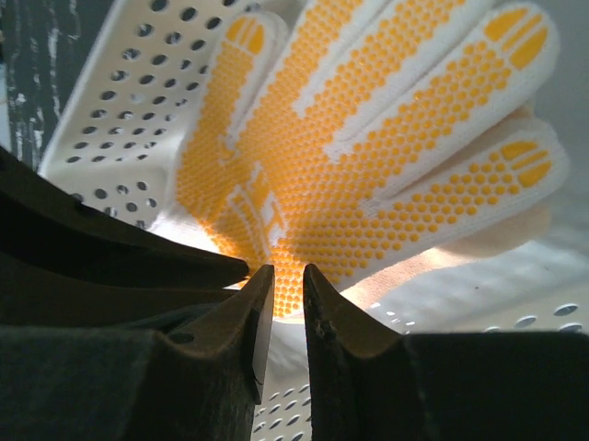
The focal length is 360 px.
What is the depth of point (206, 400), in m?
0.05
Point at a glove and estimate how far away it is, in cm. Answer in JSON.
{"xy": [352, 146], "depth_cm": 14.4}
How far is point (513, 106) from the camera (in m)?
0.12
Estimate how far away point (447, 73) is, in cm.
12.3
